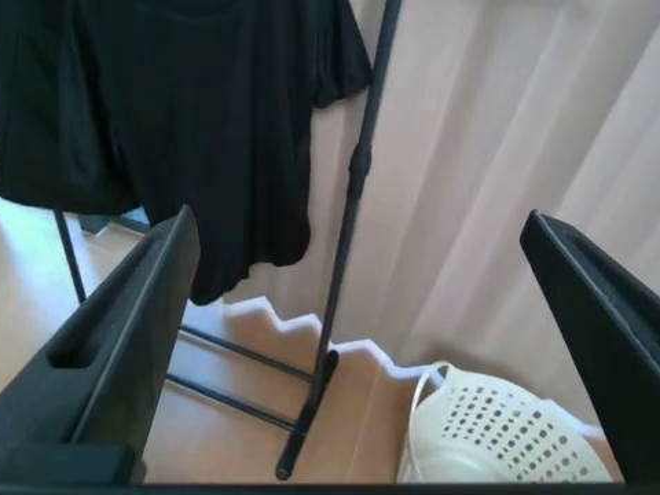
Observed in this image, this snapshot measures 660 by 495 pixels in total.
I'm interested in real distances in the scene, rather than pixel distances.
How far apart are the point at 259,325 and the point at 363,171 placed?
867 millimetres

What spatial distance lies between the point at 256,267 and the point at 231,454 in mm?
513

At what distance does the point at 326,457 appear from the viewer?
116.1cm

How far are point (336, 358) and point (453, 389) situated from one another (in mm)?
448

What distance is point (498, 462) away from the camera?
1.137m

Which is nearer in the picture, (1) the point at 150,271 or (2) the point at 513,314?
(1) the point at 150,271

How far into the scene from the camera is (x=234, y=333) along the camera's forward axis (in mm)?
1401

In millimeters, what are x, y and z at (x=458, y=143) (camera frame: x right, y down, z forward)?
(257, -206, 876)

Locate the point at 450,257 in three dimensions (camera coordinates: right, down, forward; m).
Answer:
(0.294, 0.025, 1.072)

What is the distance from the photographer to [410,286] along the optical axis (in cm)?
117.9

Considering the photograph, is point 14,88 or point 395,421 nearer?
point 14,88

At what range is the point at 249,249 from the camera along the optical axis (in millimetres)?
1053

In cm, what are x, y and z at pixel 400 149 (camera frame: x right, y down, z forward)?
(15.0, -20.5, 92.2)

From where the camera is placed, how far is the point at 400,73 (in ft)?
2.640

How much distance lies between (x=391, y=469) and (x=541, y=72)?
3.278ft

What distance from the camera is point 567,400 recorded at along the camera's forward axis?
130.4cm

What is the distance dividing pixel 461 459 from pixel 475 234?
1.991 ft

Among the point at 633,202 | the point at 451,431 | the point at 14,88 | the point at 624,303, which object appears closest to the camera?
the point at 624,303

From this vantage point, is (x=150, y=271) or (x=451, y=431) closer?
(x=150, y=271)

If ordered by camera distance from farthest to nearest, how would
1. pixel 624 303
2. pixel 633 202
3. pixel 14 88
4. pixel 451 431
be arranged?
pixel 451 431 → pixel 633 202 → pixel 14 88 → pixel 624 303

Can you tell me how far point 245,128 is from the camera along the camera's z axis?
847 mm

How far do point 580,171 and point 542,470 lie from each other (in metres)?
0.721

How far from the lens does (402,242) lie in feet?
3.603
